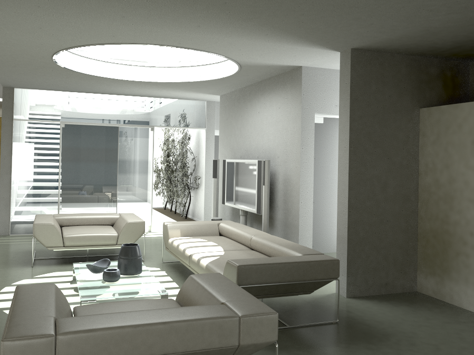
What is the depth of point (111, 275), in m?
4.684
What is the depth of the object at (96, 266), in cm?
507.1
